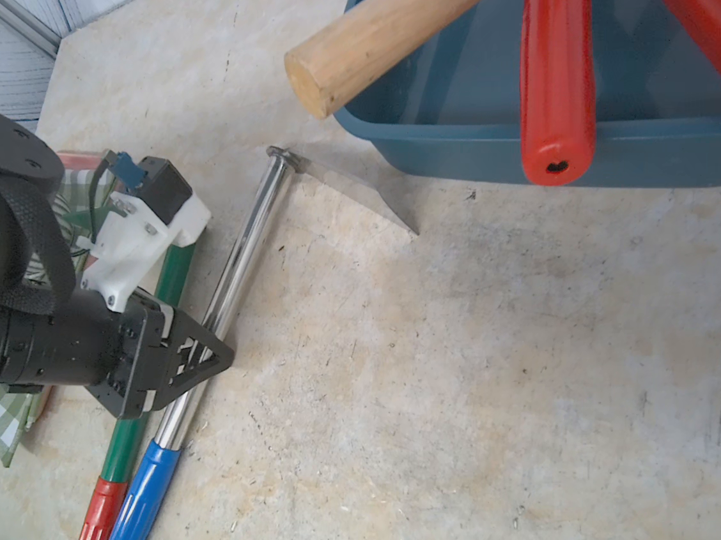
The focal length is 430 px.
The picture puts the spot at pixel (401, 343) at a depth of two hundred seventy-nine millimetres.
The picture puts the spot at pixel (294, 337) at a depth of three hundred eighteen millimetres.
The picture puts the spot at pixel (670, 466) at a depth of two hundred millimetres.
